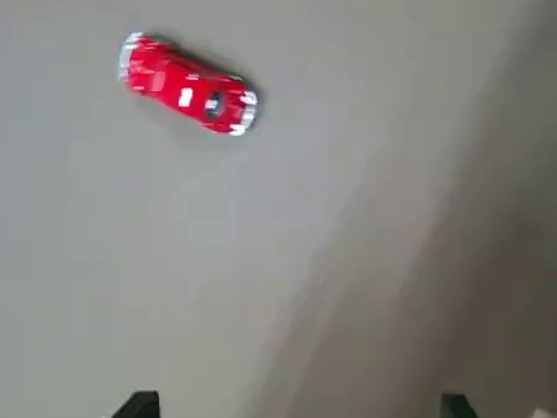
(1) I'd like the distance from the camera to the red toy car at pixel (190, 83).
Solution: 374 mm
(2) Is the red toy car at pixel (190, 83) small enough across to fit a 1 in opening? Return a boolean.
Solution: False
